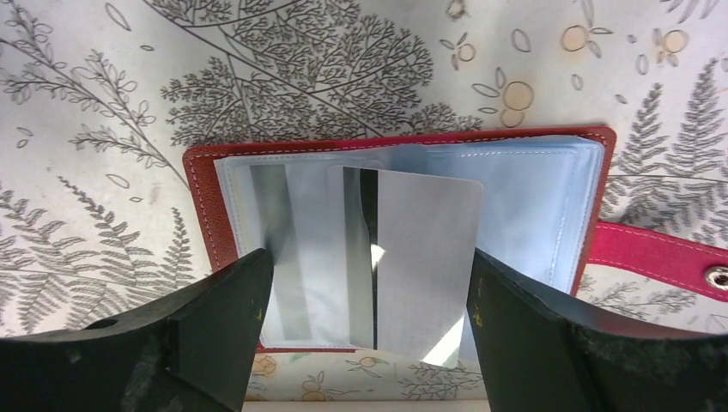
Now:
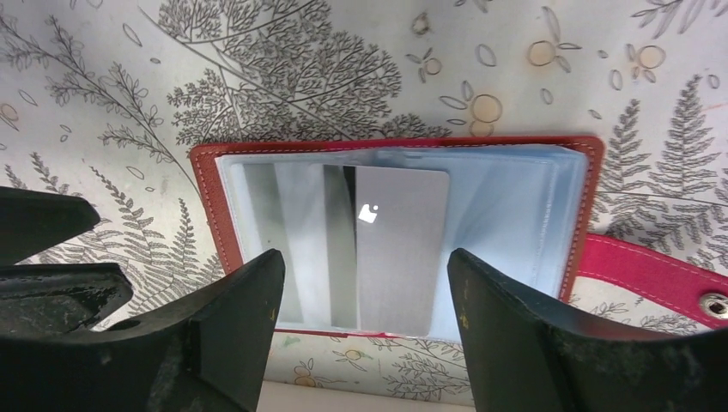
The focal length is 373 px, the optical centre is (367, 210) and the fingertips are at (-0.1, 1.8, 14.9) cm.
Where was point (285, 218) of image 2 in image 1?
[296, 227]
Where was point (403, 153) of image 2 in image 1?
[423, 149]
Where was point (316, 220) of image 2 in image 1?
[332, 228]
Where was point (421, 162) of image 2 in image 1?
[444, 159]
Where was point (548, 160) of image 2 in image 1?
[568, 150]
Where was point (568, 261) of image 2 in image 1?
[581, 250]
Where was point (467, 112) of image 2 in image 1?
[499, 100]
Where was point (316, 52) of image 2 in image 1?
[341, 38]
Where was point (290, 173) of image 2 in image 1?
[303, 176]
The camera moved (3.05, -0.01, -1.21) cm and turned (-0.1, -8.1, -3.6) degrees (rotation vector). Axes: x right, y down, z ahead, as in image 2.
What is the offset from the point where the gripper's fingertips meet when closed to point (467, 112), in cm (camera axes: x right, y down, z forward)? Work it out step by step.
Same point in image 1: (499, 100)
Lens distortion: small
Corrected for the turn = (499, 100) rotated by (0.1, 8.1, 3.6) degrees = (569, 103)
Shift in x = 569 - 467 = 102 px
Pixels from centre = 569 - 367 = 202 px
Depth = (focal length * move right - pixels from centre * move ahead) / shift = (373 * 3.05 - 202 * (-1.21)) / 102 = (1137.65 - (-244.42)) / 102 = 1382.07 / 102 = 13.5 cm
Right of the camera = (x - centre x) * depth / focal length = (467 - 367) * 13.5 / 373 = 3.6 cm
Down from the camera = (y - centre y) * depth / focal length = (112 - 210) * 13.5 / 373 = -3.5 cm
From the fingertips = (right, down, depth) - fingertips = (3.6, -3.5, 13.5) - (-0.1, 1.8, 14.9) = (3.7, -5.3, -1.4) cm
Between the fingers? no
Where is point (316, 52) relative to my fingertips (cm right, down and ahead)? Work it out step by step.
Same point in image 1: (341, 38)
Lens distortion: small
Corrected for the turn = (341, 38) rotated by (0.1, 8.1, 3.6) degrees = (405, 37)
Shift in x = 405 - 316 = 89 px
Pixels from centre = 405 - 367 = 38 px
Depth = (focal length * move right - pixels from centre * move ahead) / shift = (373 * 3.05 - 38 * (-1.21)) / 89 = (1137.65 - (-45.98)) / 89 = 1183.63 / 89 = 13.3 cm
Right of the camera = (x - centre x) * depth / focal length = (316 - 367) * 13.3 / 373 = -1.8 cm
Down from the camera = (y - centre y) * depth / focal length = (52 - 210) * 13.3 / 373 = -5.6 cm
From the fingertips = (right, down, depth) - fingertips = (-1.8, -5.6, 13.3) - (-0.1, 1.8, 14.9) = (-1.7, -7.4, -1.6) cm
Between the fingers? no
